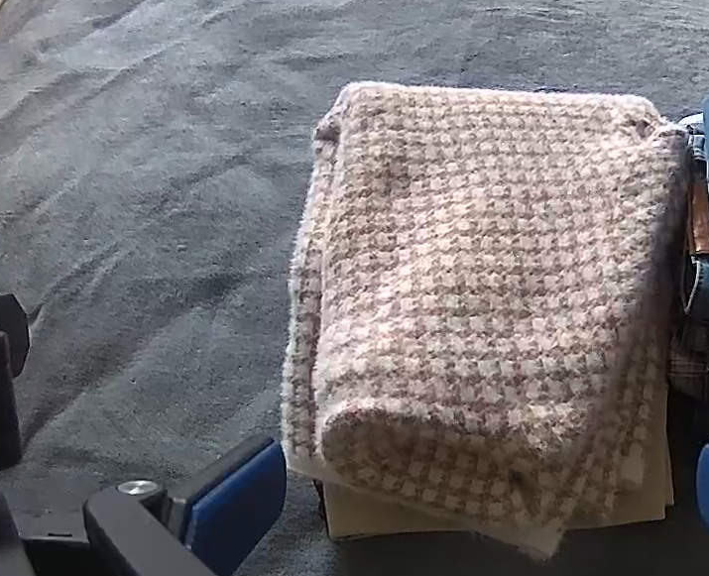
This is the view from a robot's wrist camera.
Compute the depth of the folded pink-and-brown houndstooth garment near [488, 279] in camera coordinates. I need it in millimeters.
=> Approximately 394 millimeters
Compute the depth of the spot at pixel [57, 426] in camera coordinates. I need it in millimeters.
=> Approximately 525 millimeters
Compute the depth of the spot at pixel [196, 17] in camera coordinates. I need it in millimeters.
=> Approximately 749 millimeters
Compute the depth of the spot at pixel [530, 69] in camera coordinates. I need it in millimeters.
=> Approximately 650 millimeters
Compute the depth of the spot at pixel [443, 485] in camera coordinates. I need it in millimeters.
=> Approximately 377 millimeters
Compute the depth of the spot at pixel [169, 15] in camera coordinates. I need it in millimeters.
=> Approximately 759 millimeters
